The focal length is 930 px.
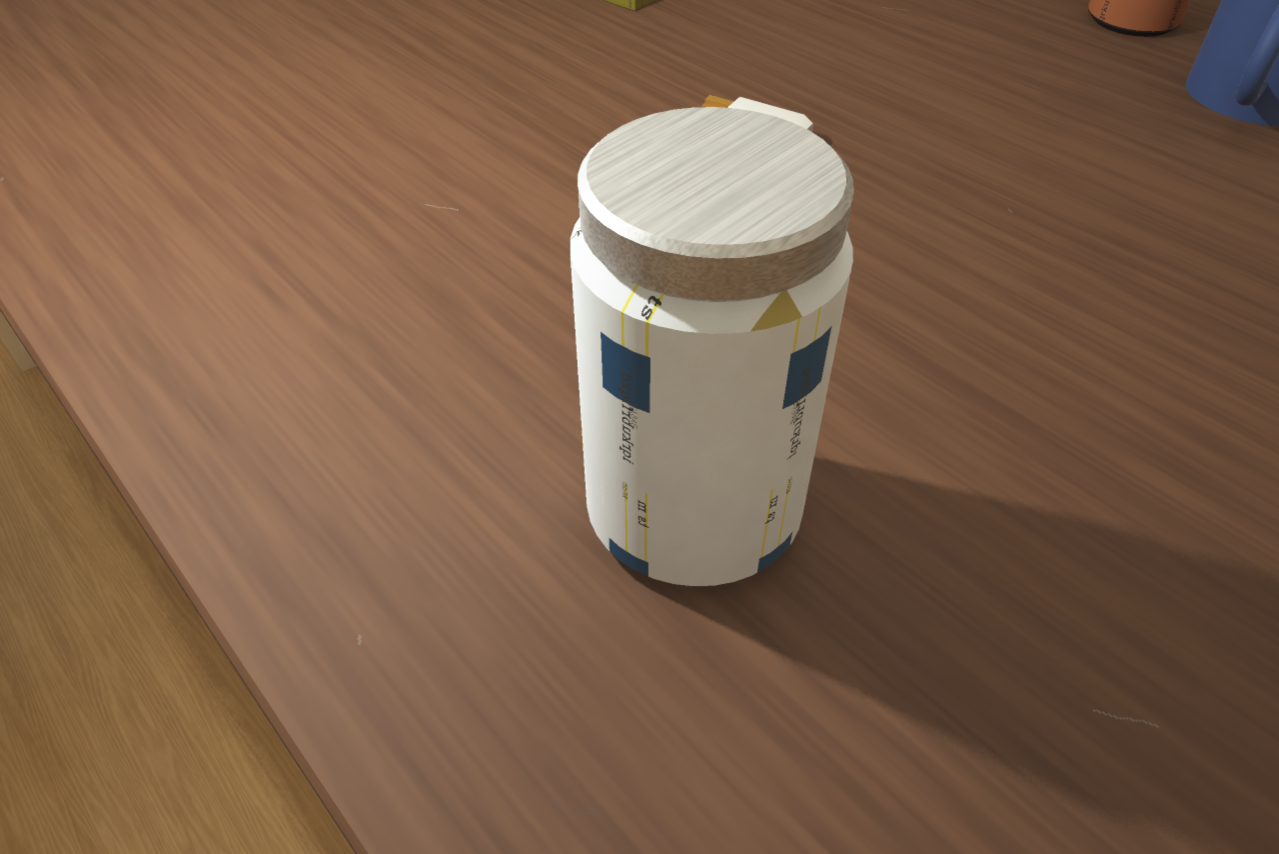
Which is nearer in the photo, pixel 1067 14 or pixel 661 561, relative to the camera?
pixel 661 561

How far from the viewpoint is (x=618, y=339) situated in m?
0.216

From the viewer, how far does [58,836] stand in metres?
1.002

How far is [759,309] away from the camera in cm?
20.5

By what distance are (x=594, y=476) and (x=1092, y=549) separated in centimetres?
15.7

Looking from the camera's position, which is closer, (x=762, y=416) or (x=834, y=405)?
(x=762, y=416)

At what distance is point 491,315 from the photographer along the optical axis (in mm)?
369

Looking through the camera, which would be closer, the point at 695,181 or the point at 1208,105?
the point at 695,181

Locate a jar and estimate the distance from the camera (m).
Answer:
(705, 334), 0.204 m

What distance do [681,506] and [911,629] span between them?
0.080m

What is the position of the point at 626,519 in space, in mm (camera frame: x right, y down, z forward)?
(-4, 26, 263)

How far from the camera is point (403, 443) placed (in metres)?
0.321

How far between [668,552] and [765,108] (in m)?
0.279

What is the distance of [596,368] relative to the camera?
0.759 ft

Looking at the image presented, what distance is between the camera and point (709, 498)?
0.244 metres

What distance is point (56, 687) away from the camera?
112.4 centimetres

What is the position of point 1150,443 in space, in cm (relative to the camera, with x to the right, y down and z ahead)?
(17.6, 0.6, 32.1)

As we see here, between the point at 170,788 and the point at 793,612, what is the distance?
101.5 centimetres
